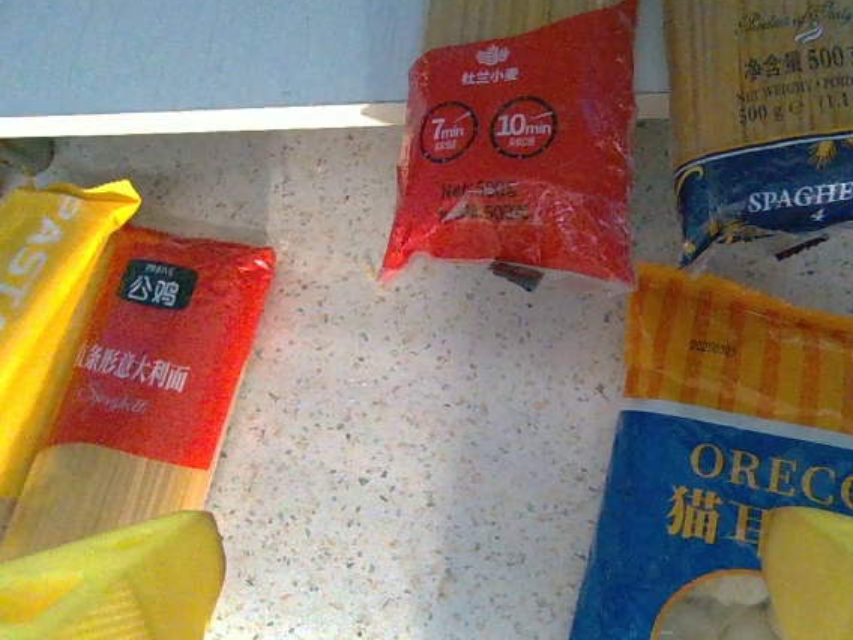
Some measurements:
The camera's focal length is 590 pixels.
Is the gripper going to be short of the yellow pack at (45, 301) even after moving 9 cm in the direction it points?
yes
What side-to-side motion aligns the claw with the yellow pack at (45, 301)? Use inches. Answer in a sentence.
To line the gripper up with the yellow pack at (45, 301), it needs to move 8.3 in to the left.
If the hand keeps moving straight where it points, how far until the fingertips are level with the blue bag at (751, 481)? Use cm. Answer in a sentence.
The remaining forward travel before the fingers are even with the blue bag at (751, 481) is 8.0 cm.
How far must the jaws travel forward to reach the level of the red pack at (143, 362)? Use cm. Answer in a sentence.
Along where the gripper points, the separation between its tips and the red pack at (143, 362) is 15.5 cm.
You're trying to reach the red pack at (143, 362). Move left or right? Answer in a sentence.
To bring the tool in line with the red pack at (143, 362), nudge it left.
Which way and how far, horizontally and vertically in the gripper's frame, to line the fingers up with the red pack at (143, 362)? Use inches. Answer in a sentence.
The sideways and vertical offset from the gripper's axis to the red pack at (143, 362) is 6.0 in to the left and 2.3 in down.
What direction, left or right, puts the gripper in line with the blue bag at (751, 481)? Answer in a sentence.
The lateral correction needed for the blue bag at (751, 481) is to the right.
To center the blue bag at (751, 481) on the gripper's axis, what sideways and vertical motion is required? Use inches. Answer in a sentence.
Aligning the claw with the blue bag at (751, 481) in the gripper's frame takes 3.4 in to the right and 2.3 in down.
